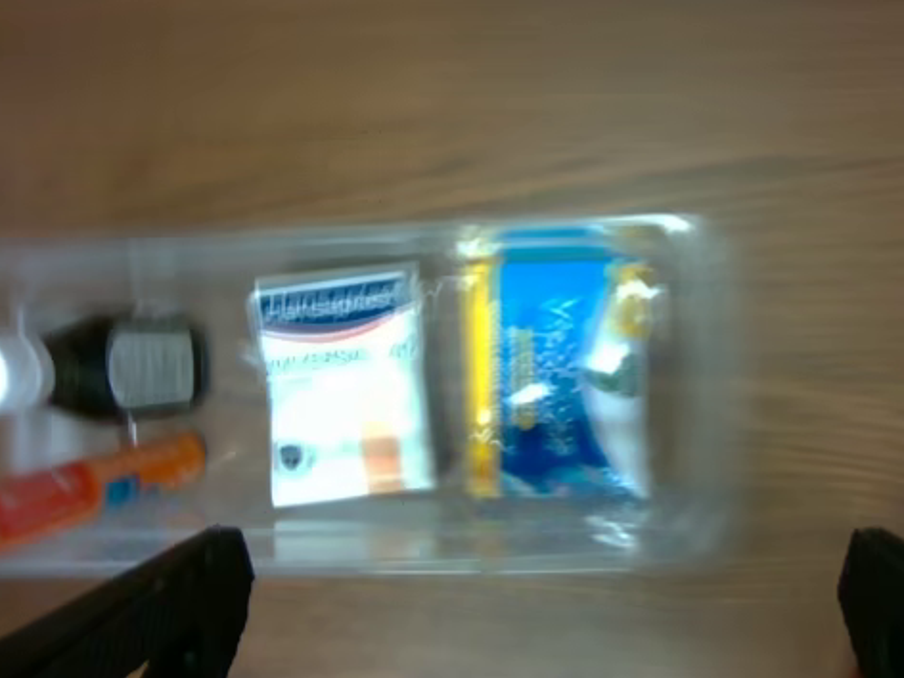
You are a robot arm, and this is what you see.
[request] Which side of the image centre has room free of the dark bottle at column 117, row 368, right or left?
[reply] right
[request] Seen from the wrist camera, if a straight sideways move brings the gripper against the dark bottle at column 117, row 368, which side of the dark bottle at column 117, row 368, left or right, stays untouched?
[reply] left
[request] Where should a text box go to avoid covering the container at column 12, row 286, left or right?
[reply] right
